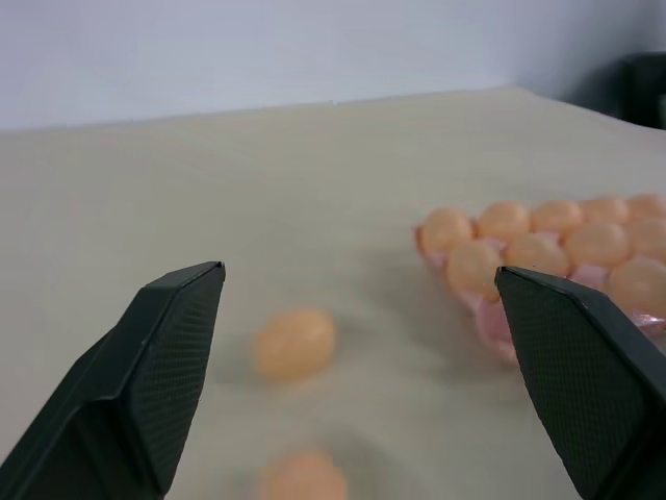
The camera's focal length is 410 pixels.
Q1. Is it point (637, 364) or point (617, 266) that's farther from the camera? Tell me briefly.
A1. Point (617, 266), I'd say.

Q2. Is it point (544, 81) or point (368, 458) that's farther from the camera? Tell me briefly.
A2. Point (544, 81), I'd say.

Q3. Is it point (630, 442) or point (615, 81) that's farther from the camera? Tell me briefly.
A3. Point (615, 81), I'd say.

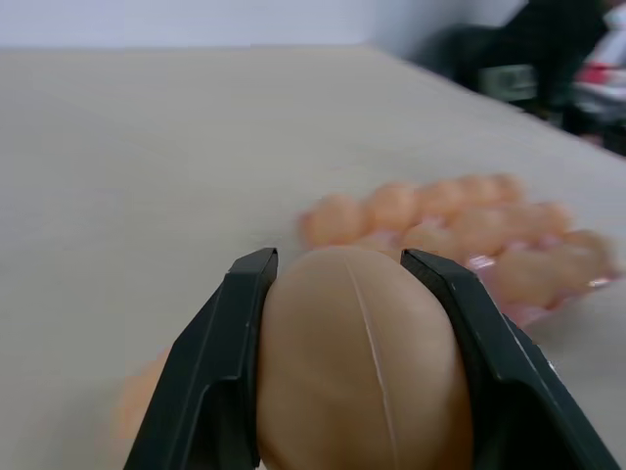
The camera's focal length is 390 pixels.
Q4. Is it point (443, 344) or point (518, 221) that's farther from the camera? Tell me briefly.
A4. Point (518, 221), I'd say.

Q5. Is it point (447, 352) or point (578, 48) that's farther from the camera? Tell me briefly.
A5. Point (578, 48), I'd say.

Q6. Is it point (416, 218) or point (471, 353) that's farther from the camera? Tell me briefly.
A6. Point (416, 218), I'd say.

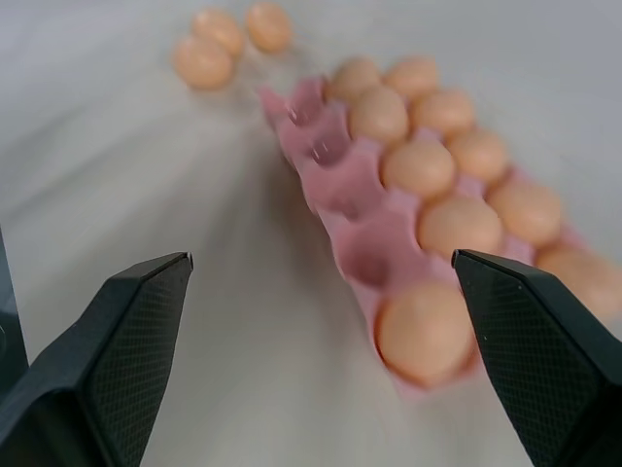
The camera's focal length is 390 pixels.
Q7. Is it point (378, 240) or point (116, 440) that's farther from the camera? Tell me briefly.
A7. Point (378, 240), I'd say.

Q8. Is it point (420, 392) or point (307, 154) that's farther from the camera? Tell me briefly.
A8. Point (307, 154), I'd say.

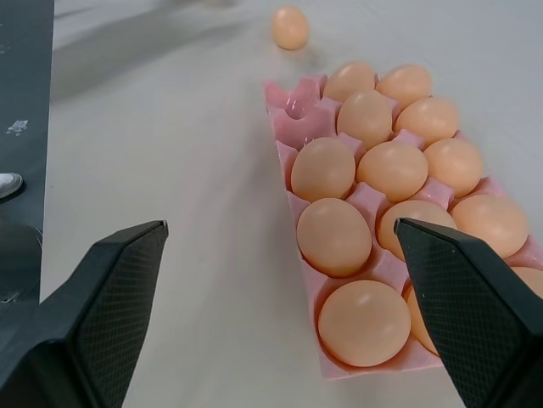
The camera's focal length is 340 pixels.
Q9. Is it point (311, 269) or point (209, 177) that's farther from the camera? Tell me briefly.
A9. Point (209, 177), I'd say.

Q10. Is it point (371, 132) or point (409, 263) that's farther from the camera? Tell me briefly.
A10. Point (371, 132), I'd say.

